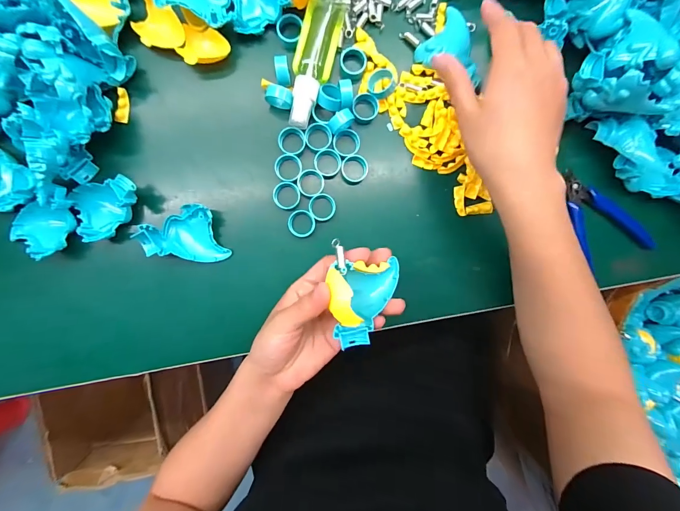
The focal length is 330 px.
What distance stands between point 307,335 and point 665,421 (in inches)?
18.81

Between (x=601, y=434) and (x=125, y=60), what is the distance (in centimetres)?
50.4

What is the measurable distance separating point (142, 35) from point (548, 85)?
34.4cm

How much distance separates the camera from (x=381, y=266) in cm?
26.4

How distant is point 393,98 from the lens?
1.032ft

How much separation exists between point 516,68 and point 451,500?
1.303 feet

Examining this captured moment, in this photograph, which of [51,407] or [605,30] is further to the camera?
[51,407]

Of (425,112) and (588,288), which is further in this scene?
(425,112)

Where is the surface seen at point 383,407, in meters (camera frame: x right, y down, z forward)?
(0.051, 0.179, 0.384)

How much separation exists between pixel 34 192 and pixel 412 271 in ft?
1.153

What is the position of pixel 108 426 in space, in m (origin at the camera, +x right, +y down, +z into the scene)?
(-0.563, 0.417, 0.792)

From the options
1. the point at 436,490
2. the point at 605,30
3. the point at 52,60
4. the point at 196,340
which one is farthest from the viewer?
the point at 196,340

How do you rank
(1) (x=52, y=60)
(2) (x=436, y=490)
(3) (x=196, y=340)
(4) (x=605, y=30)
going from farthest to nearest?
(3) (x=196, y=340) > (2) (x=436, y=490) > (4) (x=605, y=30) > (1) (x=52, y=60)

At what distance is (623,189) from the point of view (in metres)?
0.331

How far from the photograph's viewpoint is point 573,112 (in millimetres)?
319

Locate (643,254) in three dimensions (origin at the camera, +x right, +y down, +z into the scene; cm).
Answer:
(31.9, -0.1, 34.2)

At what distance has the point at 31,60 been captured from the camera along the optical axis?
0.250 meters

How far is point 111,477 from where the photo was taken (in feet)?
2.181

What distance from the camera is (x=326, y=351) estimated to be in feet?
0.956

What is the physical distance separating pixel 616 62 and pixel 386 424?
0.414m

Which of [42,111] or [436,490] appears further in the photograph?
[436,490]

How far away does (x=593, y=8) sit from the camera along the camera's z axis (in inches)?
11.39

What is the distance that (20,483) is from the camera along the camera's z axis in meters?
1.030
